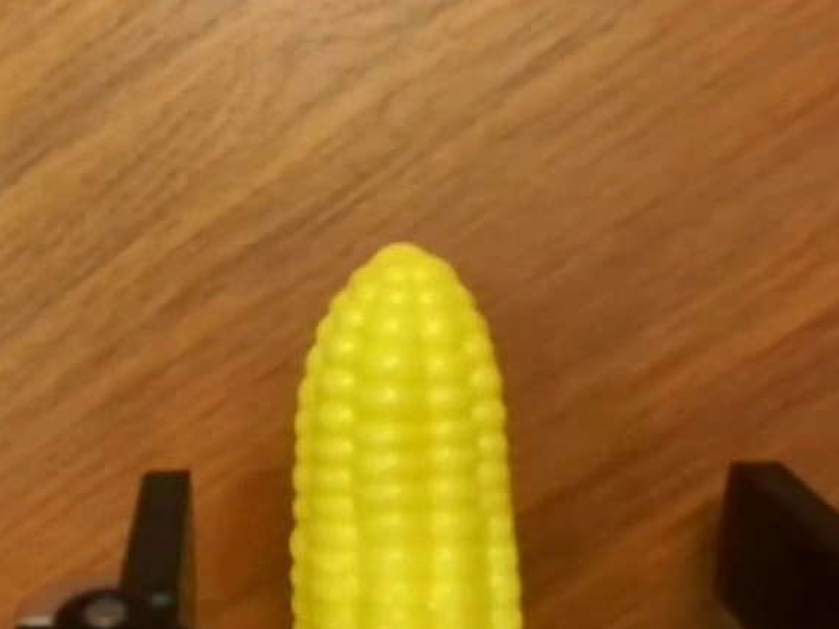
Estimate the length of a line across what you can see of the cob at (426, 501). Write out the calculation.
Real span ≈ 3.1 cm
Endpoints: (295, 508), (509, 498)
Span in the image = √((509 - 295)² + (508 - 498)²) = 214 px
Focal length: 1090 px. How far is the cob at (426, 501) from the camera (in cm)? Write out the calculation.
Distance = focal length · real span / span in the image = 1090 · 3.1 / 214 = 15.8 cm
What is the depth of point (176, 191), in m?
0.181
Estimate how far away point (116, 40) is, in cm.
18.1
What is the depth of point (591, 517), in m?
0.176
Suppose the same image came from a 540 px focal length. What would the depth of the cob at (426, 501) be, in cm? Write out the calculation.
Distance = focal length · real span / span in the image = 540 · 3.1 / 214 = 7.8 cm
